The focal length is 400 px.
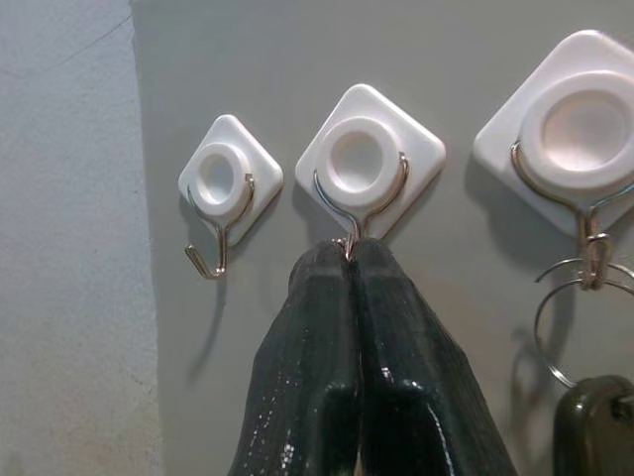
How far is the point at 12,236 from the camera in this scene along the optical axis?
0.931 feet

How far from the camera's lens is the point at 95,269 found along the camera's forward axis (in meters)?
0.23

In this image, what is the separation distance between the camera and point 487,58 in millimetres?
111

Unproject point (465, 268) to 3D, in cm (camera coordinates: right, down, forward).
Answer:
(4.3, 1.0, 11.8)

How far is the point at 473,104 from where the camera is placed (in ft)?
0.37

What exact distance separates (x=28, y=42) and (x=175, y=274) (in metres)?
0.20

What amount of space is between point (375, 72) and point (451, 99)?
27 mm

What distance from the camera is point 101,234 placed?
22.5cm

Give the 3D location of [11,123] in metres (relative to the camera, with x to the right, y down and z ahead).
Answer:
(-0.215, -0.077, 0.279)

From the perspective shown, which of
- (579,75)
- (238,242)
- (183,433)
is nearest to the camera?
(579,75)

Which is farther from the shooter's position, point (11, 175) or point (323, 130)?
point (11, 175)

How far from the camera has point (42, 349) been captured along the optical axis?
26.7cm

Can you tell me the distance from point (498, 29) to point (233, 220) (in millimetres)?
111

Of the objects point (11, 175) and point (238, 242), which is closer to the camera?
point (238, 242)

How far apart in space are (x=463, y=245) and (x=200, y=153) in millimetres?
109

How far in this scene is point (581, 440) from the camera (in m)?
0.08

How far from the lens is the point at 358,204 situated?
0.13 meters

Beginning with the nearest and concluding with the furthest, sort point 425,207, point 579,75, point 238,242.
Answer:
point 579,75 → point 425,207 → point 238,242

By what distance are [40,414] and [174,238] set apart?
18.9 centimetres

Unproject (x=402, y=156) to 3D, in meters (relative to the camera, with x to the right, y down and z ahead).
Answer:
(0.025, -0.023, 0.118)

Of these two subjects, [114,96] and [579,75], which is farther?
[114,96]

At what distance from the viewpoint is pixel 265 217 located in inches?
6.12

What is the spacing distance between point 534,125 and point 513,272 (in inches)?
1.55
